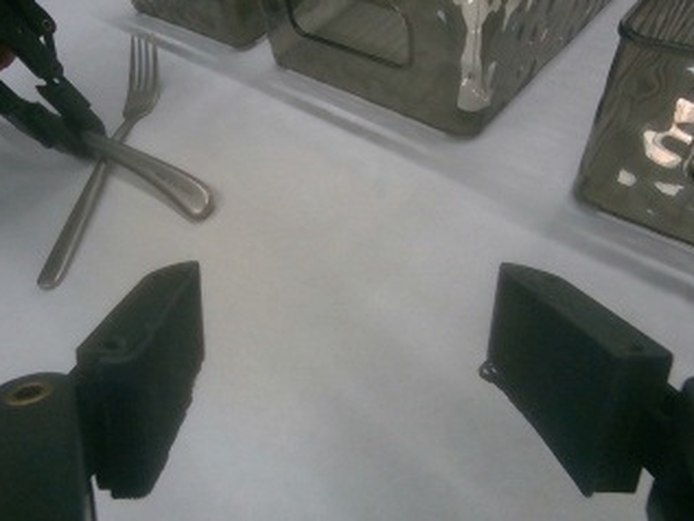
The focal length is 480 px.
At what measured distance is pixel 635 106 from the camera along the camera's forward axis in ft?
0.56

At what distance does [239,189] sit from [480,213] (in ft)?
0.40

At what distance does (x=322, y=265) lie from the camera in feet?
0.70

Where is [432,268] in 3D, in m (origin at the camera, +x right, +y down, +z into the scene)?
(0.036, 0.003, 0.207)

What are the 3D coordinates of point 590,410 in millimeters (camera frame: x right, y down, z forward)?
(37, 23, 76)

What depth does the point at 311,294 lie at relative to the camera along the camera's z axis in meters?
0.21

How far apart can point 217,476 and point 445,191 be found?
0.16m

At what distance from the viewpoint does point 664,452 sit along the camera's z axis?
0.07m

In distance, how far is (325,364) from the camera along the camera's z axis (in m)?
0.19

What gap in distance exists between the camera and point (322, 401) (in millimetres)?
179

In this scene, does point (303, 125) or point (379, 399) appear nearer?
point (379, 399)

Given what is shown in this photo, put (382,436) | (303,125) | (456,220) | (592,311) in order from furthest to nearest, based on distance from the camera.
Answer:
1. (303,125)
2. (456,220)
3. (382,436)
4. (592,311)

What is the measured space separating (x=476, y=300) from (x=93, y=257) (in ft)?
0.62

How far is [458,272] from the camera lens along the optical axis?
204 mm

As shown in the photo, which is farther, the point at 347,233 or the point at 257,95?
the point at 257,95

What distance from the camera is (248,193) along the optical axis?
0.25 meters

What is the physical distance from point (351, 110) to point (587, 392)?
229 millimetres

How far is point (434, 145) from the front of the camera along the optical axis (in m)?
0.25

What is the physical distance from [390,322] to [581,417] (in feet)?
0.39

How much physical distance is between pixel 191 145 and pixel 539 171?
191mm

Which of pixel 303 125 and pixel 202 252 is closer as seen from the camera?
pixel 202 252

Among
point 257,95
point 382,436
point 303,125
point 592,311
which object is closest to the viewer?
point 592,311

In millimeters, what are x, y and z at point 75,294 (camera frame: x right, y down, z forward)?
(-134, 17, 223)
